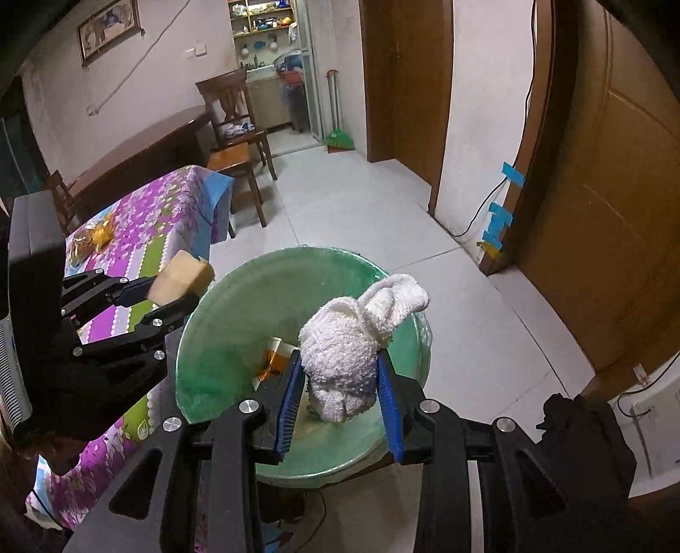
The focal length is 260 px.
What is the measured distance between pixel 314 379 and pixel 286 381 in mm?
17

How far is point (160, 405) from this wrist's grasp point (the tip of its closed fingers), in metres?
0.19

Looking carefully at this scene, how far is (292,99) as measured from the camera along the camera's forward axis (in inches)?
92.74

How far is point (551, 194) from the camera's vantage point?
81.4 centimetres

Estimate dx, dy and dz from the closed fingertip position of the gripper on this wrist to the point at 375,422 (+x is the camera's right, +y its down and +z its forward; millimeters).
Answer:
(33, 88, 94)

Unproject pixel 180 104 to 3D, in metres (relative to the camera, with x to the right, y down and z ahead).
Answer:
(-1.336, -1.569, 1.475)

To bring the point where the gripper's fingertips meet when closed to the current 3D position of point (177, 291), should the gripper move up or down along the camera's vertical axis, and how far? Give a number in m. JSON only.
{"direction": "up", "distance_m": 0.036}

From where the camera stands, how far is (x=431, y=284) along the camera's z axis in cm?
118.9

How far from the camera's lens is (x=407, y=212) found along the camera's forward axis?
153.5cm

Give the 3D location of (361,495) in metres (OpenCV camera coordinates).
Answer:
(0.074, 0.689, 0.678)

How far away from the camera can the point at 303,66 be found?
6.086 ft

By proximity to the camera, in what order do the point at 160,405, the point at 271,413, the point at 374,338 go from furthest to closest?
the point at 160,405, the point at 374,338, the point at 271,413

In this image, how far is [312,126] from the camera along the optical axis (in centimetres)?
244.6

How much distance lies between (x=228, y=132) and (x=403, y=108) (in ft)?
4.43

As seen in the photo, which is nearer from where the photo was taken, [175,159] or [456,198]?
[456,198]

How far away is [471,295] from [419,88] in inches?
54.47

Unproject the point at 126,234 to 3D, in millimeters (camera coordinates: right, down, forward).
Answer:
(-429, -113, 387)

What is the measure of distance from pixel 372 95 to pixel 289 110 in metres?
1.43

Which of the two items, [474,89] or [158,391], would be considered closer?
[158,391]

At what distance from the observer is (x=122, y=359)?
11.2 cm

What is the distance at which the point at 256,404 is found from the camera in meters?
0.07

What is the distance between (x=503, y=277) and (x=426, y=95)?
124.3 cm

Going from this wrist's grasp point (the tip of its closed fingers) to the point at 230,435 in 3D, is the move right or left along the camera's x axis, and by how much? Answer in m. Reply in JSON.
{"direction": "left", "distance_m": 0.032}

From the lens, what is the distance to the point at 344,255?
29.8cm

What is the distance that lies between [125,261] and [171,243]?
0.10 meters

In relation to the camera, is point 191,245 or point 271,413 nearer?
point 271,413

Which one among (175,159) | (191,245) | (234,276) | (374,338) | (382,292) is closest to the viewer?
(374,338)
